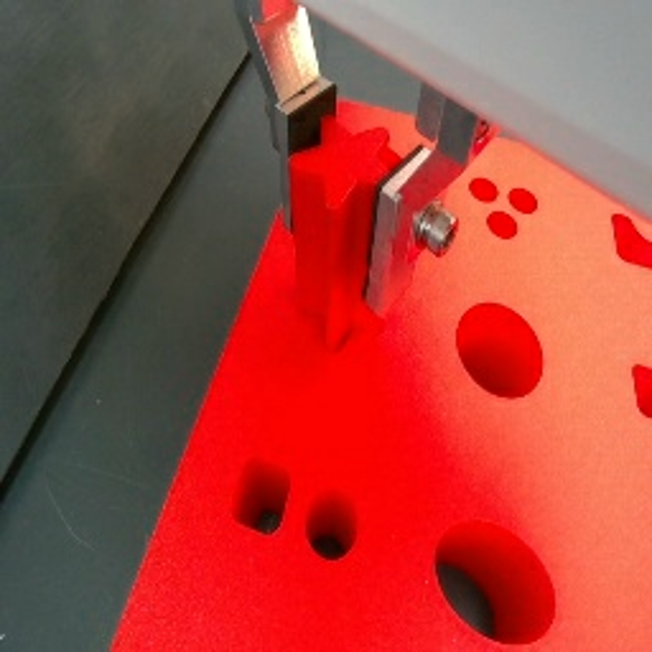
[request] what depth is the point at <551, 281> at
I need it in cm.
[reply] The depth is 18.4cm.
[request] What depth does the camera see the point at <80, 166> at (cm)?
[reply] 23.3cm or so.
[request] distance the point at <103, 355> and the point at <194, 59>
I need it in cm.
[reply] 19.2cm or so.
[request] Quick sanity check: the point at <559, 301> more than 10cm out from the camera? (yes/no)
[reply] yes
[request] Is the point at <380, 462> at less than 30cm from the camera? (yes/no)
[reply] yes
[request] Between the point at <360, 490> and the point at <194, 59>, which is further from where the shot was taken?
[reply] The point at <194, 59>.
[request] How far from the camera would you say the point at <103, 355> is (cm)?
[reply] I'd say 22.6cm.
